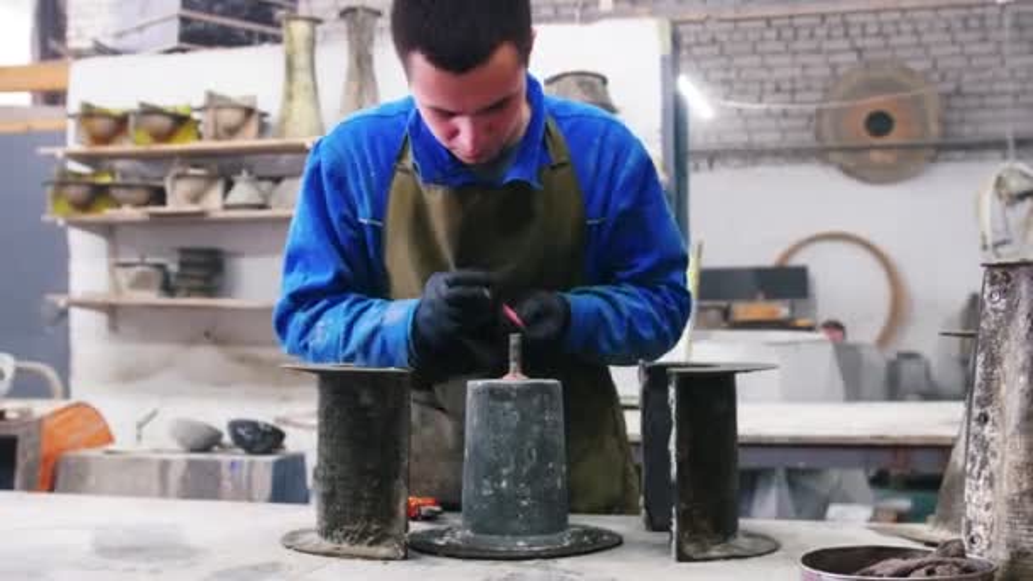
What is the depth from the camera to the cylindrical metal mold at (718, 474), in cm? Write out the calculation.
Edges: (720, 365), (725, 559)
Physical size parallel to the image plane ~ 22.3 cm
Size in pixels = sqrt((725 - 720)**2 + (559 - 365)**2) = 194 px
Focal length ~ 1200 px
Depth = focal length * physical size / size in pixels = 1200 * 22.3 / 194 = 137.9 cm
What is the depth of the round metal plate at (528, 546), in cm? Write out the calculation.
Edges: (407, 544), (623, 541)
Physical size parallel to the image plane ~ 25.0 cm
Size in pixels = sqrt((623 - 407)**2 + (544 - 541)**2) = 216 px
Depth = focal length * physical size / size in pixels = 1200 * 25.0 / 216 = 138.9 cm
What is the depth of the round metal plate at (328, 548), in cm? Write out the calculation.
Edges: (281, 538), (407, 550)
Physical size parallel to the image plane ~ 14.5 cm
Size in pixels = sqrt((407 - 281)**2 + (550 - 538)**2) = 127 px
Depth = focal length * physical size / size in pixels = 1200 * 14.5 / 127 = 137.0 cm
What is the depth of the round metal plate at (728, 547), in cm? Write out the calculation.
Edges: (674, 556), (778, 541)
Physical size parallel to the image plane ~ 12.0 cm
Size in pixels = sqrt((778 - 674)**2 + (556 - 541)**2) = 105 px
Depth = focal length * physical size / size in pixels = 1200 * 12.0 / 105 = 137.1 cm
